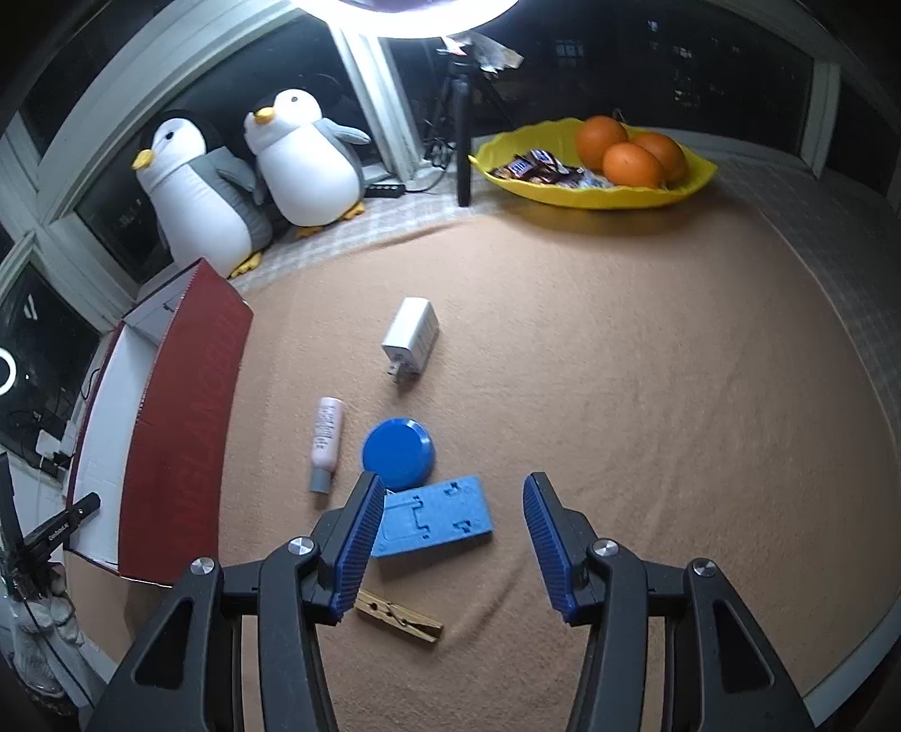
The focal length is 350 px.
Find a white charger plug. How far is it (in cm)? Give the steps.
Pixel: (411, 337)
Endpoints: (394, 378), (425, 299)
Apparent size = sqrt((425 - 394)**2 + (378 - 299)**2) = 85 px
Real size ~ 6.5 cm
Distance from the camera = focal length * real size / apparent size = 350 * 6.5 / 85 = 26.8 cm
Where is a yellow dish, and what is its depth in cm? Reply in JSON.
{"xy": [555, 138], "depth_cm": 37.0}
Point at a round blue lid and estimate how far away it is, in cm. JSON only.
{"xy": [398, 451], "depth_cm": 22.8}
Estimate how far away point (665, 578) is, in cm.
6.5
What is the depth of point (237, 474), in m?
0.26
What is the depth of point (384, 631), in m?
0.18
